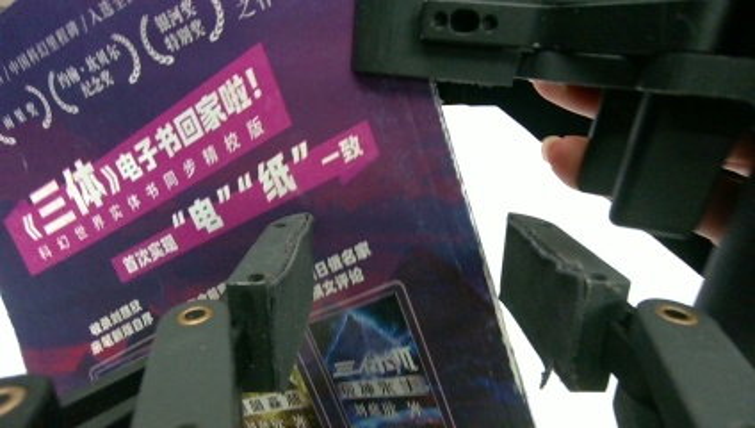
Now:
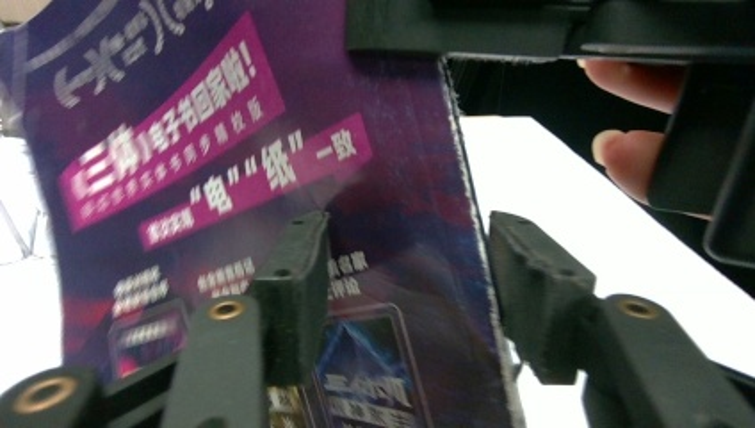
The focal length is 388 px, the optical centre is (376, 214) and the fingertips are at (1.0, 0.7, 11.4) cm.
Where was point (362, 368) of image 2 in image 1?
[369, 348]
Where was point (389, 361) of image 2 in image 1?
[395, 333]
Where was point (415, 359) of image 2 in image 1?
[420, 324]
